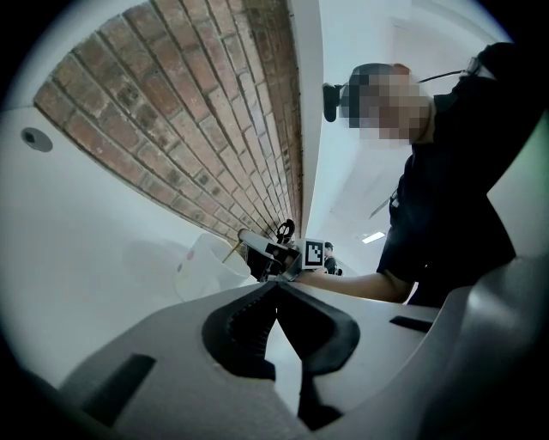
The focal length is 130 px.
Input: How far away does the surface at (x=383, y=180) sit from the point where this was shot? Answer in cm. Roughly is fine. Just the number.
Output: 202
Input: Please tell me the depth of the surface at (x=250, y=185) as seen from the camera. Answer in cm. Roughly is fine. Just the number.
Output: 62
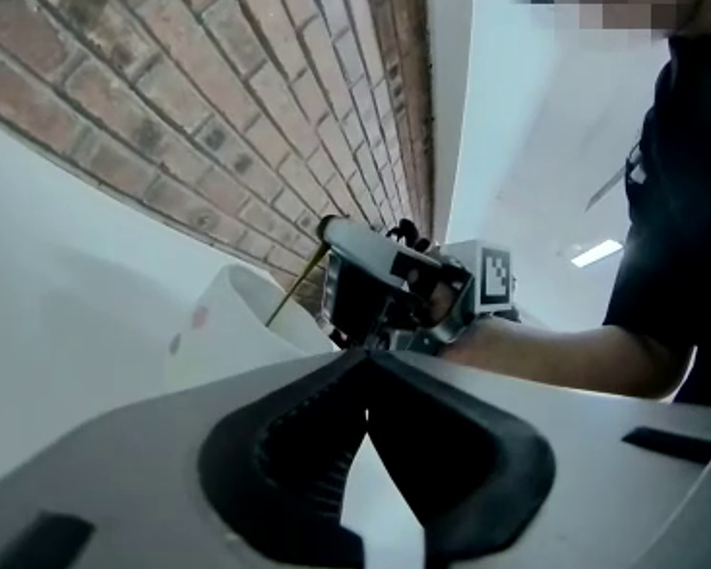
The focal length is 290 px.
Input: How far away does the surface at (x=582, y=167) sit from the point where this was shot? Answer in cm. Roughly is fine. Just the number.
Output: 240
Input: Please tell me the depth of the surface at (x=539, y=153) as seen from the camera. Answer in cm. Roughly is fine. Just the number.
Output: 267
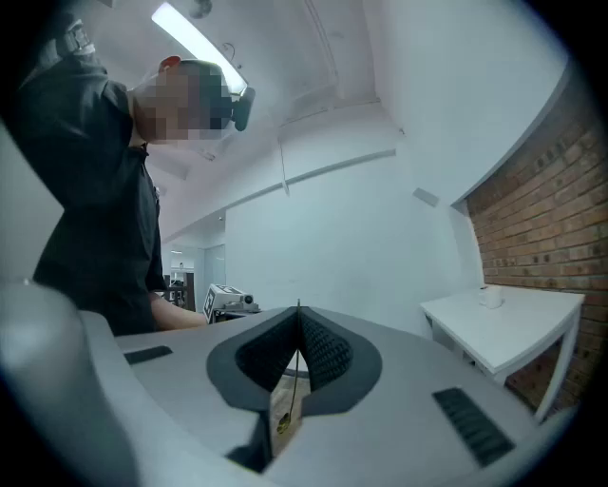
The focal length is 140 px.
Input: How far away does the surface at (x=217, y=281) sit from the point where this was shot? Answer in cm. Roughly is fine. Just the number.
Output: 318
Input: Please tell me the depth of the surface at (x=358, y=200) as seen from the camera. Answer in cm. Roughly is fine. Just the number.
Output: 129
